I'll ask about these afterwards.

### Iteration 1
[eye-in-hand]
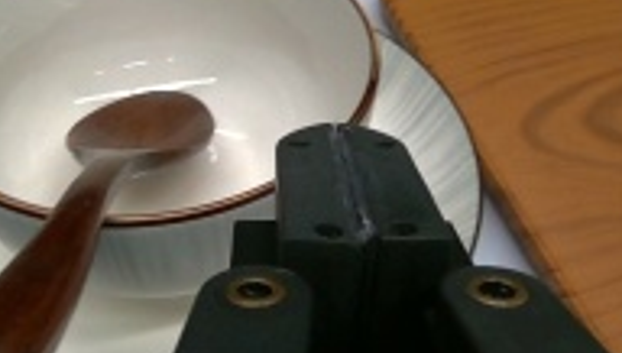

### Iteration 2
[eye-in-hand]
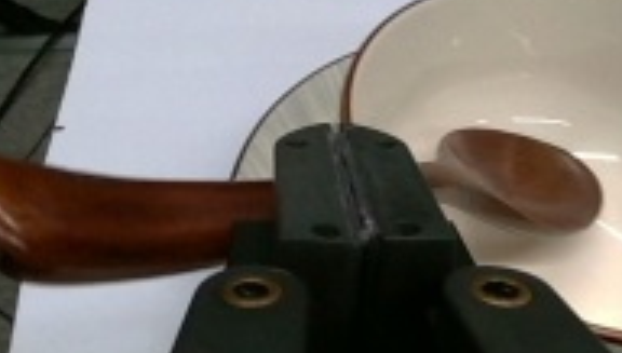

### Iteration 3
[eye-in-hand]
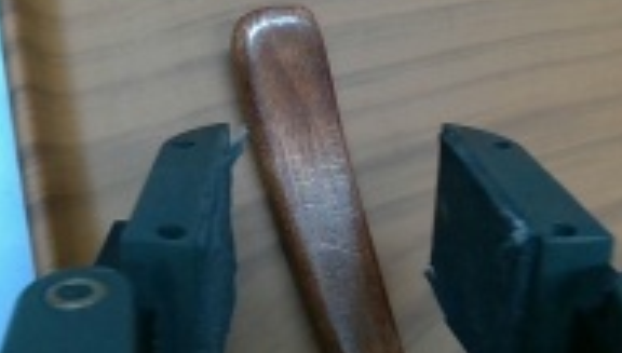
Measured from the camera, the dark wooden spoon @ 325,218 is 113 millimeters away.
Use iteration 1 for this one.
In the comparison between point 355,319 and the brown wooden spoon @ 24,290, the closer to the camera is point 355,319.
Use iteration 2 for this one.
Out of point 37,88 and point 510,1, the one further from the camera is point 37,88.
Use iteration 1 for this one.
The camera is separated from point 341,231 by 86 millimeters.
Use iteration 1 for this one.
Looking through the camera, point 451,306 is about 75 millimeters away.
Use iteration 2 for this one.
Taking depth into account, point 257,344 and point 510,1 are 153 millimeters apart.
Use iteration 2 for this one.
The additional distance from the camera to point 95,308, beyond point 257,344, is 134 millimeters.
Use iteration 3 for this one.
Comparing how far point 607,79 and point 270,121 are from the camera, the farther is point 607,79.
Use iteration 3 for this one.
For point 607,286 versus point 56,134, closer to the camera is point 607,286.
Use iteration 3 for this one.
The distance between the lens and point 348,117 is 125 millimeters.
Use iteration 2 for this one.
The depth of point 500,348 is 68 millimeters.
